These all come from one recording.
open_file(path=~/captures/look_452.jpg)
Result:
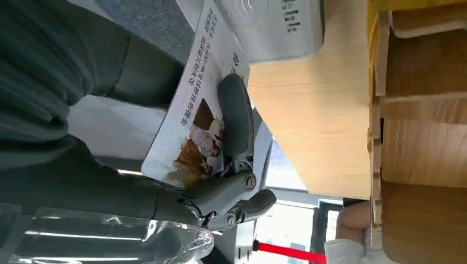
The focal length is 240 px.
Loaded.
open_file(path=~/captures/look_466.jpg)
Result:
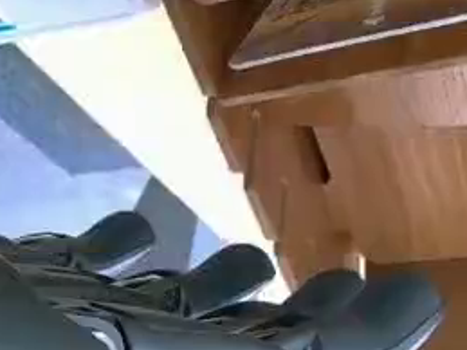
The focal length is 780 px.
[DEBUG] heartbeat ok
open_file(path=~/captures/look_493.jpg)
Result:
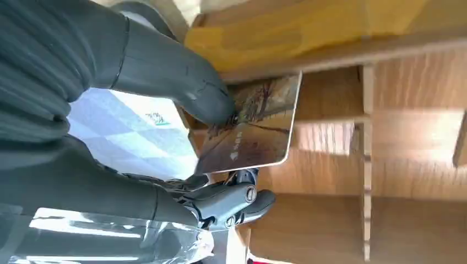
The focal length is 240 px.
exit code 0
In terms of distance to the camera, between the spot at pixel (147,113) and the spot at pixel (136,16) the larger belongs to the spot at pixel (147,113).
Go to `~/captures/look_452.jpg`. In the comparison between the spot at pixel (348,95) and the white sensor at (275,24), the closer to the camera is the white sensor at (275,24).
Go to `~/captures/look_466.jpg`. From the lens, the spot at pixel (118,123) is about 369 millimetres away.
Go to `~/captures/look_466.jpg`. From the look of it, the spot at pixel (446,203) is 260 millimetres from the camera.
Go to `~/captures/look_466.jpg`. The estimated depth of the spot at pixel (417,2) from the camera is 134 millimetres.
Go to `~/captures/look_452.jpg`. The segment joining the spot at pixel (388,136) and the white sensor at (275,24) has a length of 111 millimetres.
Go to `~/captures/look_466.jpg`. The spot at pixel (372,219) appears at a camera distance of 273 millimetres.
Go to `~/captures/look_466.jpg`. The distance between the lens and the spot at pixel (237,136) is 210 millimetres.
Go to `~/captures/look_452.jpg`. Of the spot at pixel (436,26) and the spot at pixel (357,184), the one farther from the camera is the spot at pixel (357,184).
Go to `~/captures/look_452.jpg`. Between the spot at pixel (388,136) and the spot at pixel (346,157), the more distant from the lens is the spot at pixel (346,157).
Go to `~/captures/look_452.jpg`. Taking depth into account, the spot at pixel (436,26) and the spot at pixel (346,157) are 289 millimetres apart.
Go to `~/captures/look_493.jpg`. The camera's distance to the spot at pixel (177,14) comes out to 171 millimetres.
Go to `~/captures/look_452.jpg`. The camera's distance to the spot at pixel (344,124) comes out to 275 millimetres.
